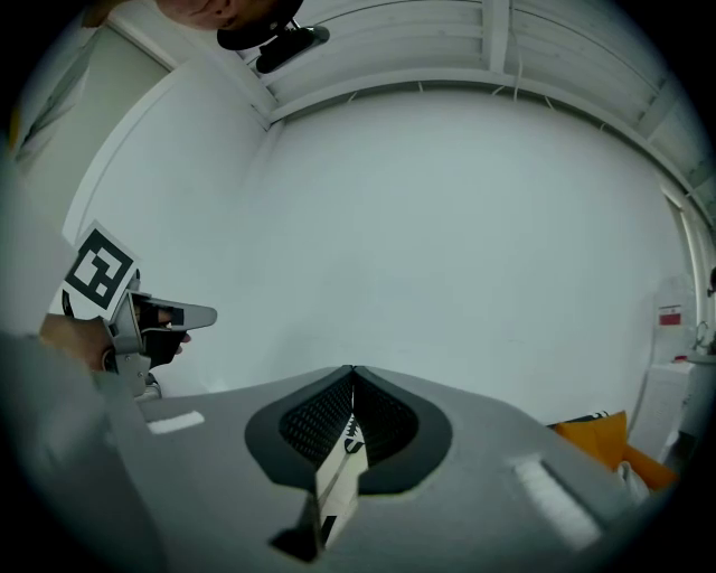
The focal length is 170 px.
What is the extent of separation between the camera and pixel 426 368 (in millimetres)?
552

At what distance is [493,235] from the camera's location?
543mm

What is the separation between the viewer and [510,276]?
0.502 meters

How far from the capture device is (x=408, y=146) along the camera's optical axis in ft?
2.374

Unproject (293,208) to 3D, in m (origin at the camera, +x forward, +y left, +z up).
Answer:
(0.881, 0.357, 0.434)

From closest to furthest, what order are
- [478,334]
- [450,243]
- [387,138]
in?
[478,334] → [450,243] → [387,138]

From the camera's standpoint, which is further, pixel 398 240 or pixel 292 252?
pixel 292 252

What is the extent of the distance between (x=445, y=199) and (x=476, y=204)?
0.428 feet

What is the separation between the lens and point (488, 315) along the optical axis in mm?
513

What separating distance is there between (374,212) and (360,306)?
1.375ft

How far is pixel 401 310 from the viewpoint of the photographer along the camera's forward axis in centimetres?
61.7

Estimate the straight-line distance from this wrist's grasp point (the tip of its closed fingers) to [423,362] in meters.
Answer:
0.565

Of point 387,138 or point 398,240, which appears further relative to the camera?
point 387,138

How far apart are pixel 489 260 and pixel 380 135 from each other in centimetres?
89.1

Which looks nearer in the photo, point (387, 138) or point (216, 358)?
point (387, 138)

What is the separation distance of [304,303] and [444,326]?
59.0 cm

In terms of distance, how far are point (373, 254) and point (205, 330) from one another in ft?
3.827

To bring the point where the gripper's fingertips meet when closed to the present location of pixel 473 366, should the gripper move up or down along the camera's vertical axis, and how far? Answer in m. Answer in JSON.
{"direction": "down", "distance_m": 0.239}

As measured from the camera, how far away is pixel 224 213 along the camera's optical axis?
0.968m

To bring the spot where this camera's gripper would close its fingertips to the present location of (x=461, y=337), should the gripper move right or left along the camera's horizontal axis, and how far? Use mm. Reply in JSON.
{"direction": "right", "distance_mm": 381}

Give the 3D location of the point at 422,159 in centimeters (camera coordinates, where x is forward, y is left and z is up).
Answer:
(68.8, -32.3, 61.7)

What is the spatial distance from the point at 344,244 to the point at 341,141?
2.418 ft

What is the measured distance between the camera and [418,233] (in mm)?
641

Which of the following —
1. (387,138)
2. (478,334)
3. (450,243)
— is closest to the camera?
(478,334)

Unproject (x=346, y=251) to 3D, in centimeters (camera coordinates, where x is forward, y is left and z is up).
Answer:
(72.9, 4.5, 14.8)

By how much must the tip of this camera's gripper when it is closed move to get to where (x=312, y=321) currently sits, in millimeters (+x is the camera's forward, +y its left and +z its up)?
(619, 187, -110)

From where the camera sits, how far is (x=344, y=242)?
740 millimetres
